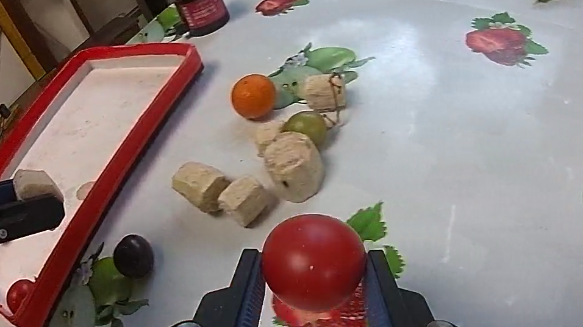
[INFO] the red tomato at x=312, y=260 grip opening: 0.032 m
